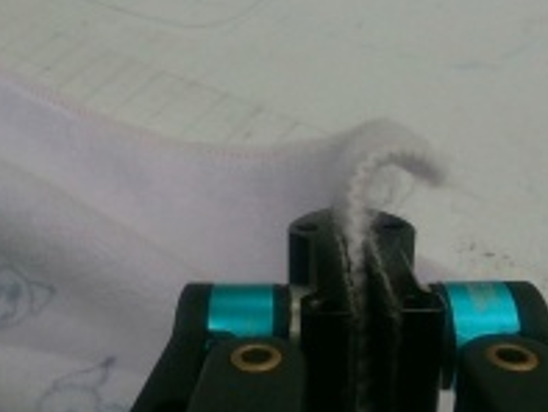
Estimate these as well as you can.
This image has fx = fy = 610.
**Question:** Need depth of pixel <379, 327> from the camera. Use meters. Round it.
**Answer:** about 0.09 m

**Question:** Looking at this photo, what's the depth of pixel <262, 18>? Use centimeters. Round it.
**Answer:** about 31 cm

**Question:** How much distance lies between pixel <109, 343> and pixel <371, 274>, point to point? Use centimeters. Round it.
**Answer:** about 11 cm

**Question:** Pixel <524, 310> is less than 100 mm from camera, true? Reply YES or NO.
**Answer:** YES

